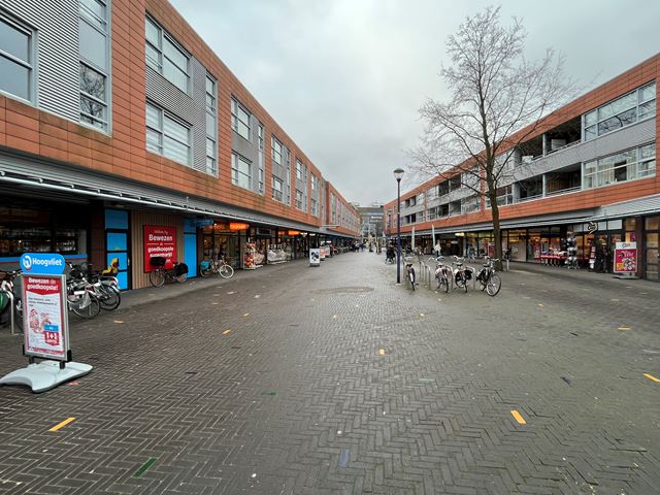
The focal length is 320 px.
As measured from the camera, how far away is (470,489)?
2390 mm

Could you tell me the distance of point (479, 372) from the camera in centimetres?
453

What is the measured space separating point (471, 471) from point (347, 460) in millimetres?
1024

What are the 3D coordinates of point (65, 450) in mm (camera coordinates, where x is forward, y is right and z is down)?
(2958, -2404, 1844)

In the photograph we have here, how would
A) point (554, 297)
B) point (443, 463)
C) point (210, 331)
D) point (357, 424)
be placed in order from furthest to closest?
point (554, 297)
point (210, 331)
point (357, 424)
point (443, 463)

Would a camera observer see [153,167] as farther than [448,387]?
Yes

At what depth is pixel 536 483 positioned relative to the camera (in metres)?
2.43

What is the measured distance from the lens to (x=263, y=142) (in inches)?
1002

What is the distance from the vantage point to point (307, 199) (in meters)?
41.0

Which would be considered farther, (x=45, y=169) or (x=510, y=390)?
(x=45, y=169)

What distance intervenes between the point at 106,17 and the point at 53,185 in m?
7.01

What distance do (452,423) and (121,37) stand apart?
588 inches

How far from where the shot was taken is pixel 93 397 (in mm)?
3975

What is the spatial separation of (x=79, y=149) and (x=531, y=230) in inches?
1282

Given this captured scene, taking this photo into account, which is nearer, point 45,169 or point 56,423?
point 56,423

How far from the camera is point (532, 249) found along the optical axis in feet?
94.4

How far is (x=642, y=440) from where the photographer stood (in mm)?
2925

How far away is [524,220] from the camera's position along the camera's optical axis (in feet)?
88.9

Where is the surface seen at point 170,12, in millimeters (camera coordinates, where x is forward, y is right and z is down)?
(13994, -6901, -10195)

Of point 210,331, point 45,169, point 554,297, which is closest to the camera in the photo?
point 210,331

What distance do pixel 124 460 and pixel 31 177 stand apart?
7.67m

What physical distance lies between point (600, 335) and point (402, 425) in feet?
18.3

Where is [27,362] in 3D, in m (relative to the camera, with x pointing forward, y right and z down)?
(5.19, -4.81, 1.83)
